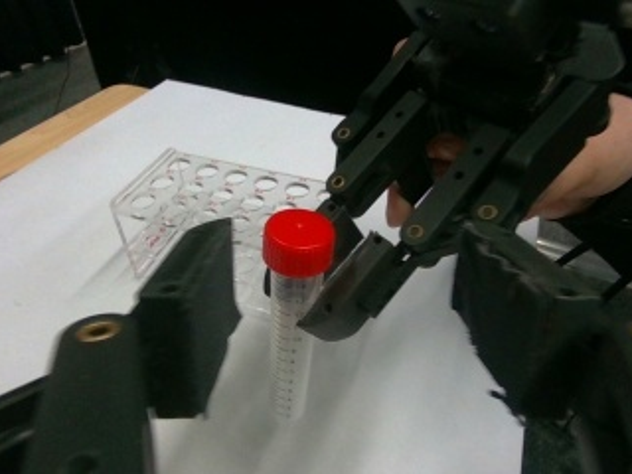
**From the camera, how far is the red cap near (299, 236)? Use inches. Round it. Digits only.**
5

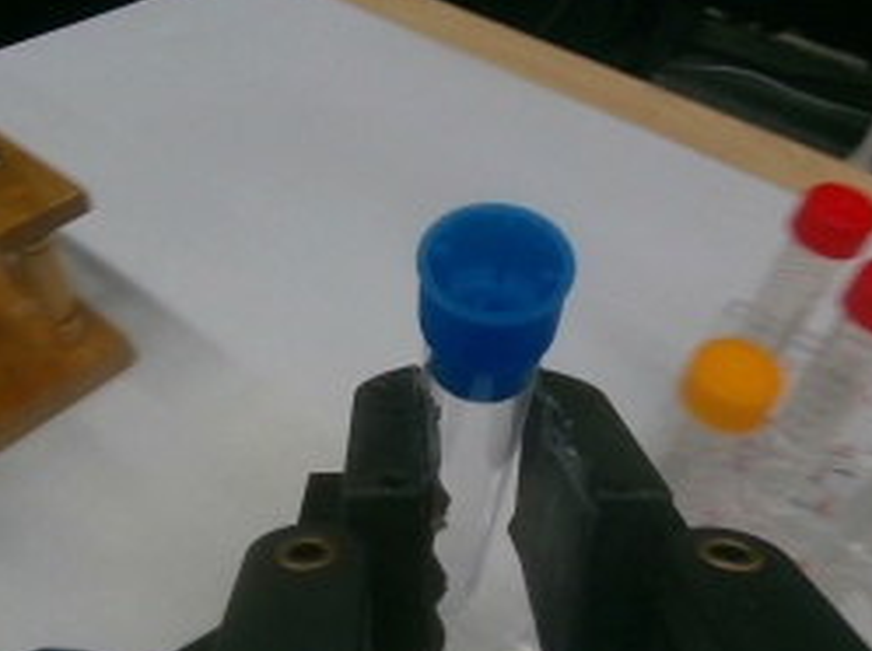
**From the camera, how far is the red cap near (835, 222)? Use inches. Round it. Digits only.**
8

